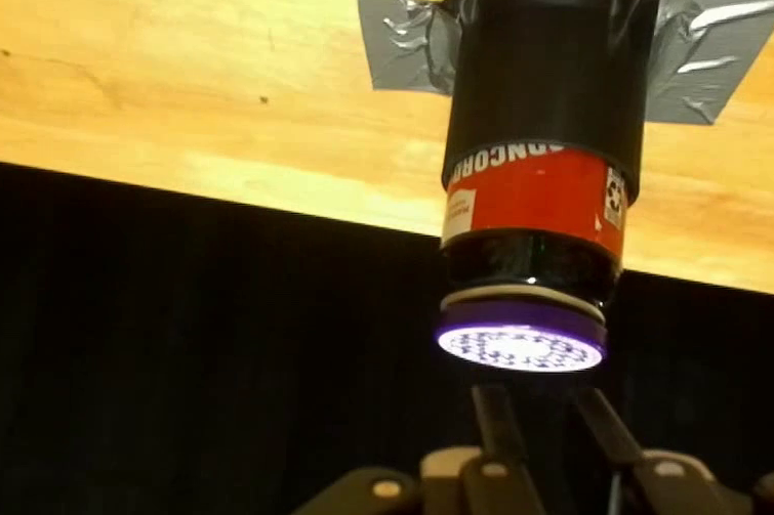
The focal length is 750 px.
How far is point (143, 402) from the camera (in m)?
0.782
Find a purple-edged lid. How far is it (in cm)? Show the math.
Position in the image: (508, 334)
Endpoints: (439, 323), (604, 346)
Size in the image = √((604 - 439)² + (346 - 323)²) = 167 px
True size ≈ 6.1 cm
Distance from the camera = focal length · true size / size in the image = 750 · 6.1 / 167 = 27.4 cm
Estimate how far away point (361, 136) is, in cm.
42.5
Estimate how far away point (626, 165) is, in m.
0.289
